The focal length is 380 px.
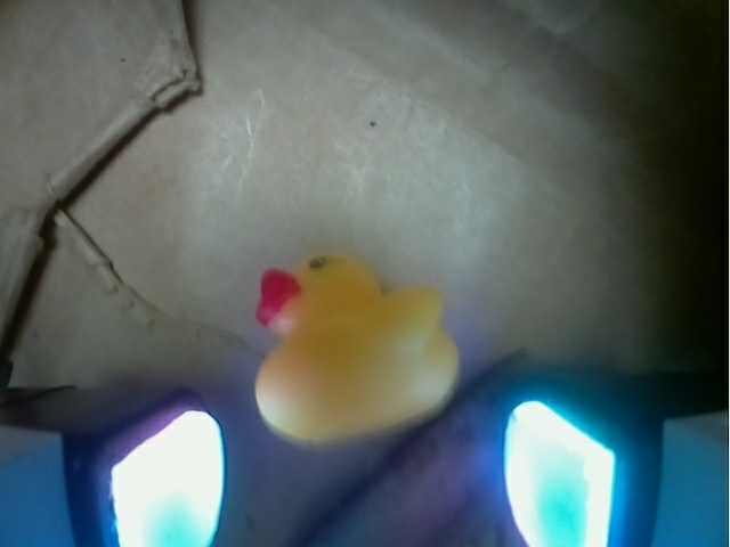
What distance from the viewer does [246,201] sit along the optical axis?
77 millimetres

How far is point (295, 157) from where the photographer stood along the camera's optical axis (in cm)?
7.7

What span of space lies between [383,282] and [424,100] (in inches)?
1.52

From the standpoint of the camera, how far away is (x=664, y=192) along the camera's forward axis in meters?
0.079

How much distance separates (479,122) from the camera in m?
0.078

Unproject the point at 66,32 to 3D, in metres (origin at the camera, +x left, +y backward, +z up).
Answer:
(0.060, -0.073, 0.053)

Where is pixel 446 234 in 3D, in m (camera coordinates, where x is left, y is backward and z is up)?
(-0.021, -0.079, 0.009)

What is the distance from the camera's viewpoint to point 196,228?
0.077 meters

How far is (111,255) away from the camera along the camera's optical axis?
76 millimetres

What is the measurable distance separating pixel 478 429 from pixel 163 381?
0.068 meters

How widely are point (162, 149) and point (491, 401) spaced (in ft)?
0.284

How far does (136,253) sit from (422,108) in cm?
6.7

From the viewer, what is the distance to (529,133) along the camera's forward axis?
0.078 m

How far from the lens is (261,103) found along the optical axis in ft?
0.249

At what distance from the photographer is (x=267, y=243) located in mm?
77

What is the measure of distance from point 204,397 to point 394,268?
0.048m

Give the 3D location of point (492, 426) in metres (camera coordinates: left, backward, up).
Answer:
(-0.031, -0.079, -0.032)

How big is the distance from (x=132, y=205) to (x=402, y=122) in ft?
0.191
